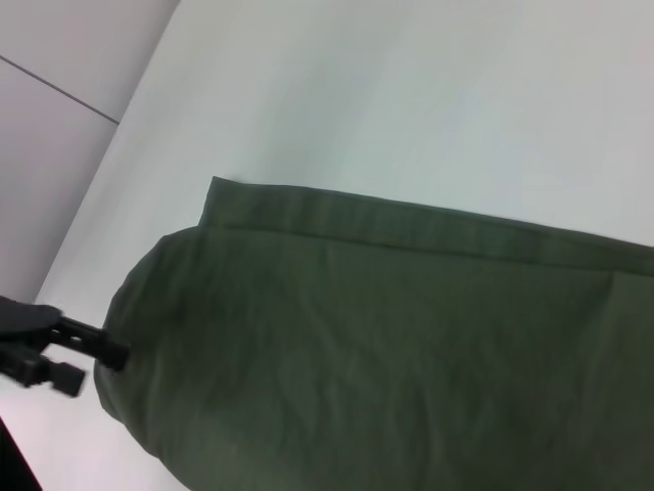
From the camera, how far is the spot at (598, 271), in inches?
11.6 inches
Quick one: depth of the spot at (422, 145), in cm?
40.6 centimetres
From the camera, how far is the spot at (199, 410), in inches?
17.6 inches
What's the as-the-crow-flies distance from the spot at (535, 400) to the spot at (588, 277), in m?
0.063 metres
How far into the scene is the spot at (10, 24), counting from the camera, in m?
0.754 metres
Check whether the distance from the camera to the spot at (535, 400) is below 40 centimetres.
yep
